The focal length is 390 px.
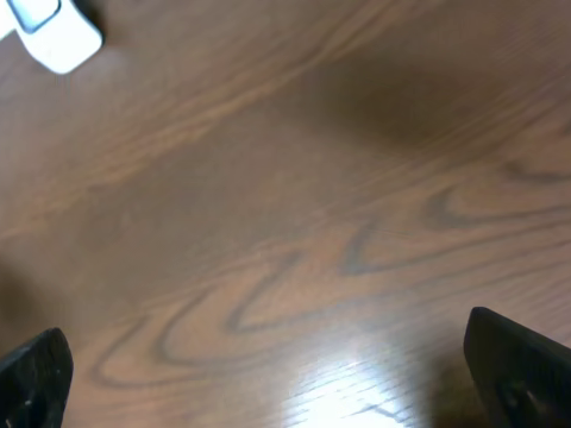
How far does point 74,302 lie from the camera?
0.474m

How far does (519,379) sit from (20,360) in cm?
10.1

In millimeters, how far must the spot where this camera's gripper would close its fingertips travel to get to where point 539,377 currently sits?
58

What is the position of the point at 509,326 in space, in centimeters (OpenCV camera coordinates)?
(4.7, 2.4, 8.4)

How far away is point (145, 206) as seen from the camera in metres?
0.466

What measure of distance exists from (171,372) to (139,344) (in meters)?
0.053

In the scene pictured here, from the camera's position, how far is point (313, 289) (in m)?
0.393

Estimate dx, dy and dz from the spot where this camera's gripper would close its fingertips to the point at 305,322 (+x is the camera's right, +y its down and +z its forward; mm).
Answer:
(26, 75, 295)

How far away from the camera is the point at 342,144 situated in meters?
0.409

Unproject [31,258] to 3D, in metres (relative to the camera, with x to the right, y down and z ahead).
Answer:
(-0.350, 0.062, 0.505)

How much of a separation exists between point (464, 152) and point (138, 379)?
422 millimetres

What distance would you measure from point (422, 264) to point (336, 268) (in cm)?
8.1

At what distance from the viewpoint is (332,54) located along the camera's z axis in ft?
1.407

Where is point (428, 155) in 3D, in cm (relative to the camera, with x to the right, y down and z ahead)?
(13.8, -5.7, 38.3)

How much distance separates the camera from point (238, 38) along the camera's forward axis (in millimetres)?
466

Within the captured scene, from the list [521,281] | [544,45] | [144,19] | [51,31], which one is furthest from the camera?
[144,19]

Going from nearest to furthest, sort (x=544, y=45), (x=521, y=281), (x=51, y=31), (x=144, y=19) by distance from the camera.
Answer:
(x=521, y=281) < (x=544, y=45) < (x=51, y=31) < (x=144, y=19)

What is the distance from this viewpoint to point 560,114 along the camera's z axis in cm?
35.8

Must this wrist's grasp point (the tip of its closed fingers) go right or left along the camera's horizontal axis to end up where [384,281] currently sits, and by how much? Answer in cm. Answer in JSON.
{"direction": "right", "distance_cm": 10.1}

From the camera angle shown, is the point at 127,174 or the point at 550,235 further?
the point at 127,174

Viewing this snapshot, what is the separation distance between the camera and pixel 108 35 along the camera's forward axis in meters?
0.529

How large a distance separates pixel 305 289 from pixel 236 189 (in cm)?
13.5

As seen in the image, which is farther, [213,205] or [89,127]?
[89,127]

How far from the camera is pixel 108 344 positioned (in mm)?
449

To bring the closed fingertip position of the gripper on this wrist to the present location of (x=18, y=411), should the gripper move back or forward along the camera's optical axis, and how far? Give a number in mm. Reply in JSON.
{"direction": "back", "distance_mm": 22}

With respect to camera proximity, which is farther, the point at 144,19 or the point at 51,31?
the point at 144,19

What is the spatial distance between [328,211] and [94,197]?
12.18 inches
